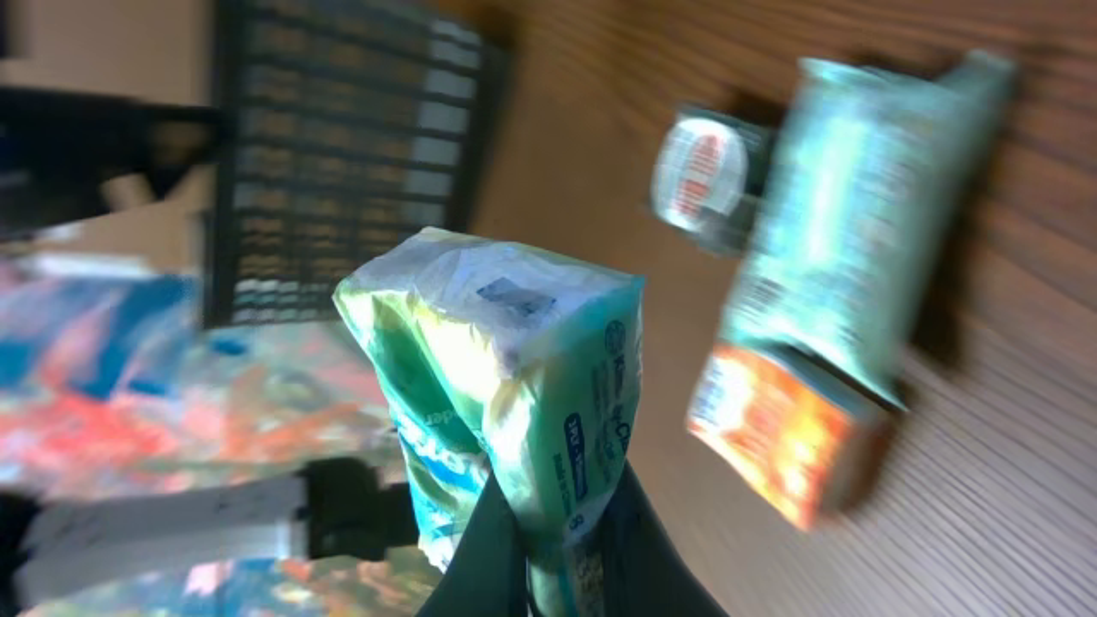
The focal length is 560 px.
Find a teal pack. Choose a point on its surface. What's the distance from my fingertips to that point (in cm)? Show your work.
Where the fingertips would meet: pixel (542, 510), depth ~ 9.5 cm
Teal pack: pixel (885, 134), depth ~ 18.2 cm
Forward = object depth - fingertip depth = 18.2 - 9.5 = 8.7 cm
Right of the fingertips ~ 11.3 cm
Down from the fingertips ~ -9.2 cm
Total distance = sqrt(forward**2 + right**2 + down**2) = sqrt(8.7**2 + 11.3**2 + (-9.2)**2) = 17.0 cm
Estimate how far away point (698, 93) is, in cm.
32.2
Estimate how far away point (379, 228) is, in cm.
61.8
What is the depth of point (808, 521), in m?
0.211
